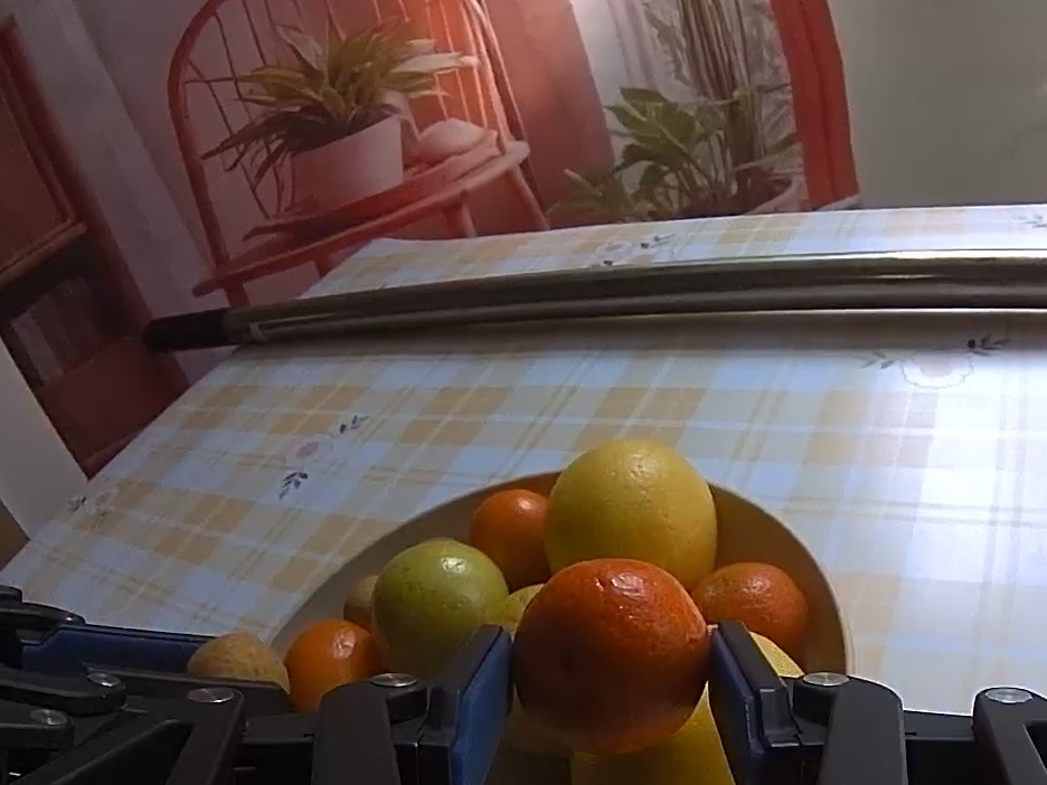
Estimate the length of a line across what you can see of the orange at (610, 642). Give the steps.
Real size ≈ 3.4 cm
Opposite edges: (610, 558), (610, 753)
Size in pixels = 753 − 558 = 195 px
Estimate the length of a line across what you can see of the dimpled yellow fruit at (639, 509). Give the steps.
Real size ≈ 5.3 cm
Opposite edges: (548, 499), (716, 519)
Size in pixels = √((716 − 548)² + (519 − 499)²) = 169 px
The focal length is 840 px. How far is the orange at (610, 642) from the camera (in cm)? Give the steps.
Depth = focal length × real size ÷ size in pixels = 840 × 3.4 ÷ 195 = 14.6 cm
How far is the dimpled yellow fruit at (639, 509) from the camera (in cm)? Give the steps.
Depth = focal length × real size ÷ size in pixels = 840 × 5.3 ÷ 169 = 26.3 cm
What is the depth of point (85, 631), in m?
0.169
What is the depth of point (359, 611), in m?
0.276
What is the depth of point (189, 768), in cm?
7.2
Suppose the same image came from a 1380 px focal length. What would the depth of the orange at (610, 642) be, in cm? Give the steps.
Depth = focal length × real size ÷ size in pixels = 1380 × 3.4 ÷ 195 = 24.1 cm
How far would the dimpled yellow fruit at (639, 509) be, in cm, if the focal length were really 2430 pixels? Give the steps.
Depth = focal length × real size ÷ size in pixels = 2430 × 5.3 ÷ 169 = 76.2 cm
